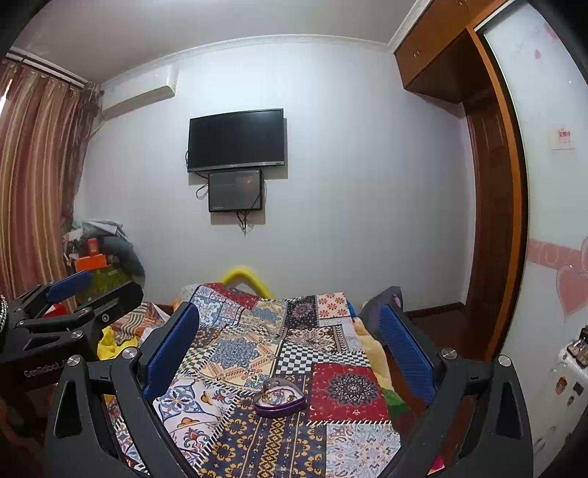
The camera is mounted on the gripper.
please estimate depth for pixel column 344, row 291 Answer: 170.0 centimetres
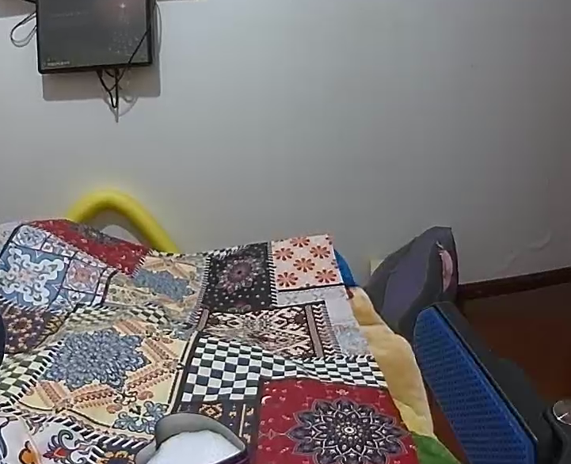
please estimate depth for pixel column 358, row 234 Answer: 180.0 centimetres
